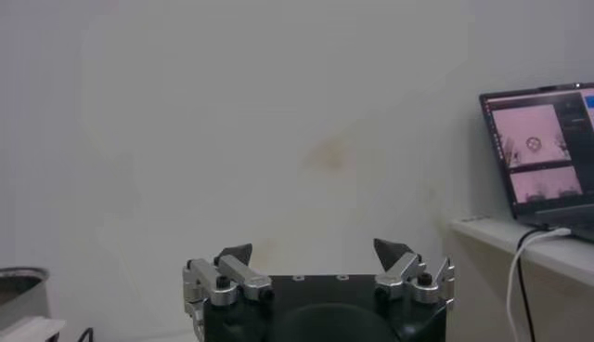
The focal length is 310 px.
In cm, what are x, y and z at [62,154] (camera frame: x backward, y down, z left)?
(-56.7, -4.1, 44.4)

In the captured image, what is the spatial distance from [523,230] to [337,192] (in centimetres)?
33.1

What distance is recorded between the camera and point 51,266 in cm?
57.6

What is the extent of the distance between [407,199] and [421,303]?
1.730 feet

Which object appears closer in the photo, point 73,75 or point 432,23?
point 73,75

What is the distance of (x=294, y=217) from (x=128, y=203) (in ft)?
1.058

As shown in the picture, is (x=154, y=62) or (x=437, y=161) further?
(x=437, y=161)

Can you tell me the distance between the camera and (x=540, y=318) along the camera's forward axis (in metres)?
0.624

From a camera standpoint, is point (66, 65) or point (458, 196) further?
point (458, 196)

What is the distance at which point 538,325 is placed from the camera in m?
0.626

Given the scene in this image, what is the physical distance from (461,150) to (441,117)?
0.083 metres

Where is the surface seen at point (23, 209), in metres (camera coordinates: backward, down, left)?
(-0.571, 0.062, 0.520)

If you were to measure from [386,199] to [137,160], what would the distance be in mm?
500

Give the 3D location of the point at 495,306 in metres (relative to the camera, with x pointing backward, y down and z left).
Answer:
(-0.667, 0.285, -0.432)

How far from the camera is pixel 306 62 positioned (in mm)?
607

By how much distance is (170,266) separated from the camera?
0.599 m

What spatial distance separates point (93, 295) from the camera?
58.6cm

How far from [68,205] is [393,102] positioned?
668 millimetres

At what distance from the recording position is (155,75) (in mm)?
577

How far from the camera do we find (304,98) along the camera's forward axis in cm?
61.1

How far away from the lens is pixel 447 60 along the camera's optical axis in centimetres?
64.0
